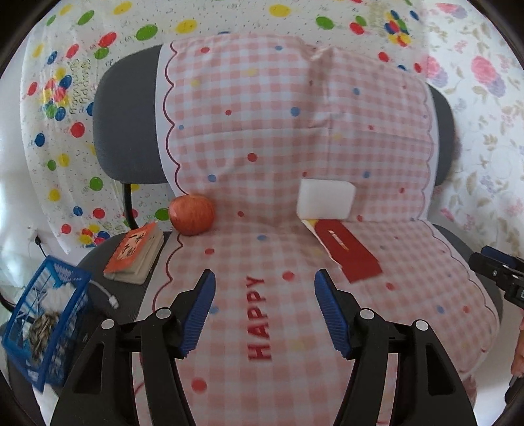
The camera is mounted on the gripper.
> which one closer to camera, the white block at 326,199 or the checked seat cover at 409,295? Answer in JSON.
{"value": "checked seat cover"}
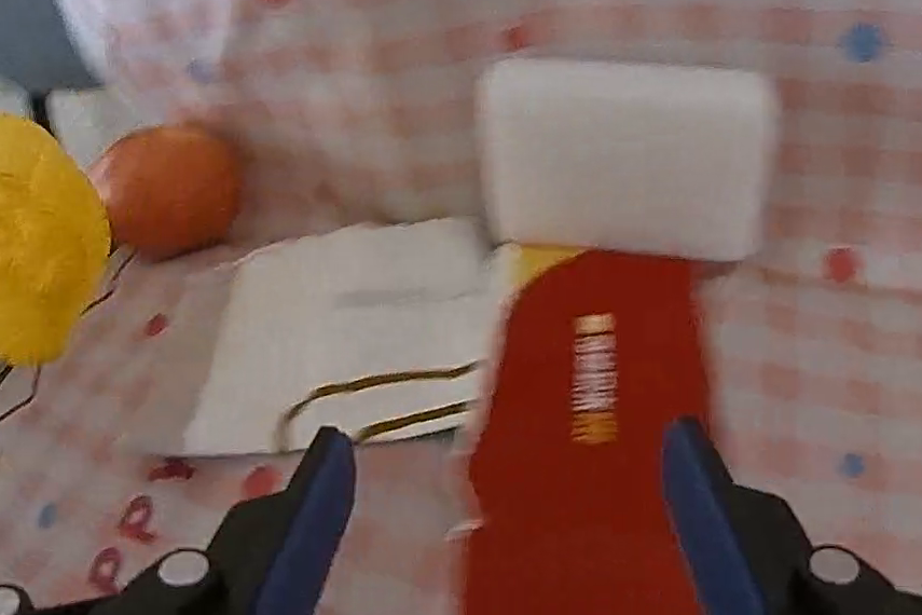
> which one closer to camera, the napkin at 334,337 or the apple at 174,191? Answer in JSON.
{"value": "napkin"}
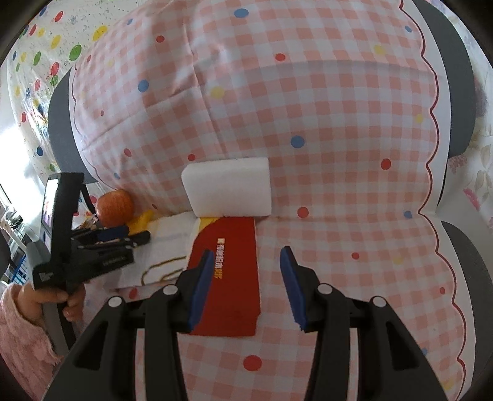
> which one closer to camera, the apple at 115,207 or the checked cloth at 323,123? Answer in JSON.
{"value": "checked cloth"}
